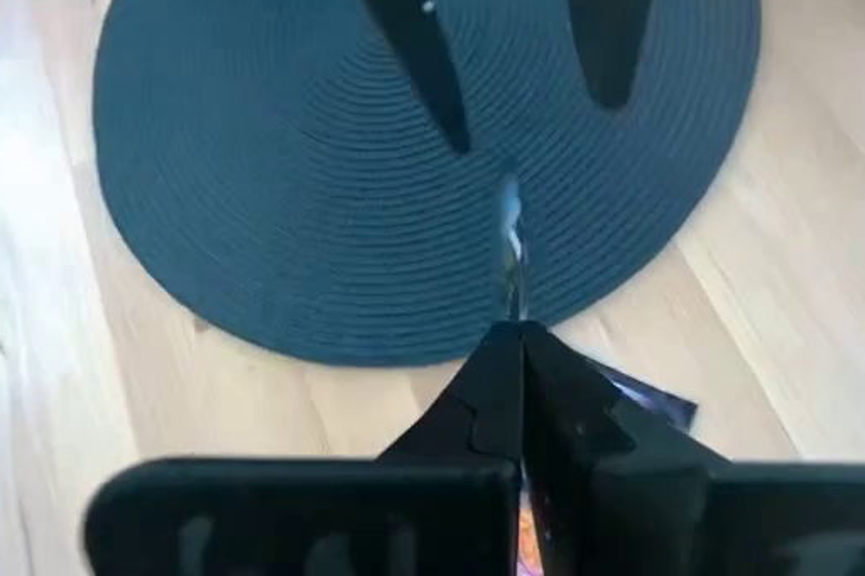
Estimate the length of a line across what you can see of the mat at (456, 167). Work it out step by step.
Physical span ≈ 33.5 cm
Edges: (98, 167), (718, 167)
Span in pixels = 718 - 98 = 620 px
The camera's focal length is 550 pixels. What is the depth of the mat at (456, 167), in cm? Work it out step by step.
Depth = focal length × physical span / span in pixels = 550 × 33.5 / 620 = 29.7 cm
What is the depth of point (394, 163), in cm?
28.1
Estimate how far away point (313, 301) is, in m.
0.27
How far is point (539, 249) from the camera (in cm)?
25.6
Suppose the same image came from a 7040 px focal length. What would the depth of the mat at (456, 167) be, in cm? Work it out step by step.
Depth = focal length × physical span / span in pixels = 7040 × 33.5 / 620 = 380.4 cm
